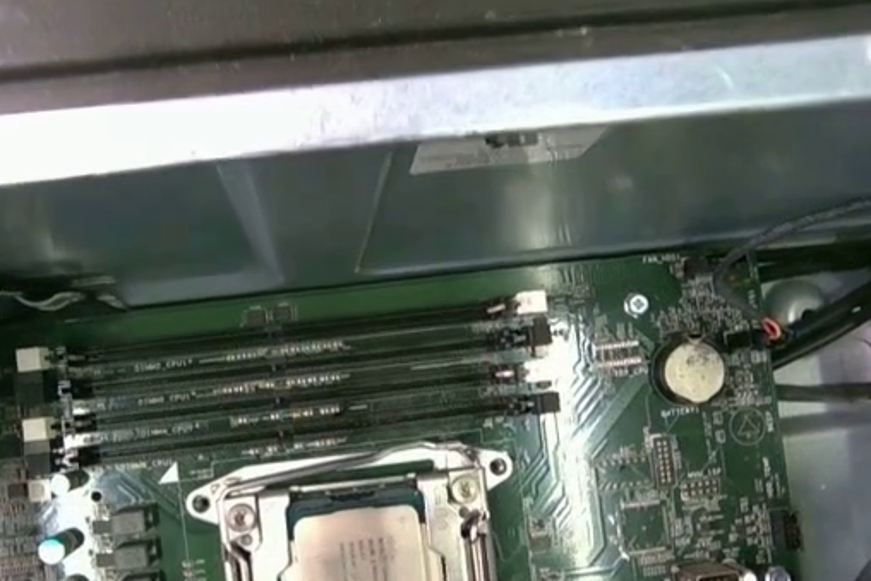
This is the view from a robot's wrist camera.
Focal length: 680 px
What is the depth value of the green motherboard at (x=628, y=463)? I need it in cm. Just the number.
22.2

What is the depth value of the cpu at (x=362, y=561)? I need it in cm. Just the number.
20.8

What is the depth value of the coin battery at (x=691, y=367)? I need it in cm. Just the number.
21.8

